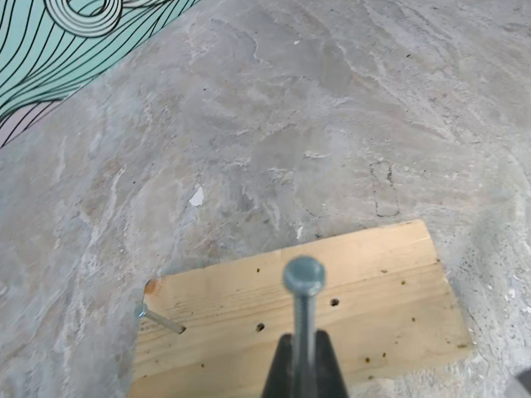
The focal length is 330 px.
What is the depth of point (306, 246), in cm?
23.4
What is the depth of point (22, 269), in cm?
31.6
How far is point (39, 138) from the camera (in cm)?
43.8
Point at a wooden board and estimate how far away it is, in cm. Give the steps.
Position in the image: (396, 329)
Edge pixels: (136, 352), (450, 289)
Size in pixels = sqrt((450 - 136)**2 + (352 - 289)**2) = 320 px
Physical size ~ 20.3 cm
Depth = focal length * physical size / size in pixels = 330 * 20.3 / 320 = 20.9 cm
